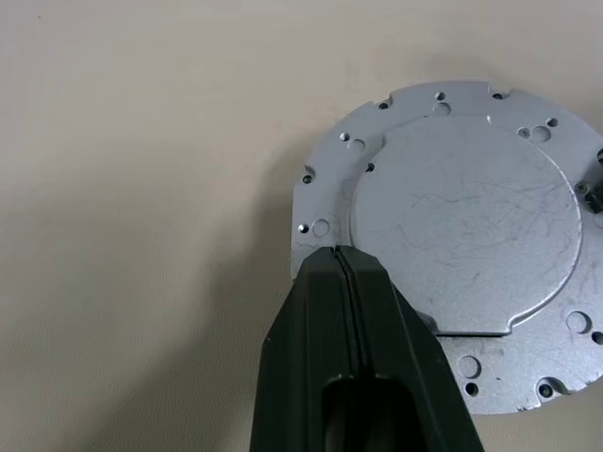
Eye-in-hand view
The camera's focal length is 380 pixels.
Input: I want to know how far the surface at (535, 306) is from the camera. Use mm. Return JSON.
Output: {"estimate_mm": 90}
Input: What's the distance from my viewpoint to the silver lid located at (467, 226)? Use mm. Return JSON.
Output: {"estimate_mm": 99}
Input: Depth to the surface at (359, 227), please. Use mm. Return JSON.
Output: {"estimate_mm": 102}
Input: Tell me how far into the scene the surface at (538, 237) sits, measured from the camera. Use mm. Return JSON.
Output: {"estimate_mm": 96}
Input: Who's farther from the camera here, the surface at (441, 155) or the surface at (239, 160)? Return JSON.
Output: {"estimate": "surface at (239, 160)"}
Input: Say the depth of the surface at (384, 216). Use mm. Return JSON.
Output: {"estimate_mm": 102}
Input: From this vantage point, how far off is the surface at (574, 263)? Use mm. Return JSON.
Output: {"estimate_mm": 93}
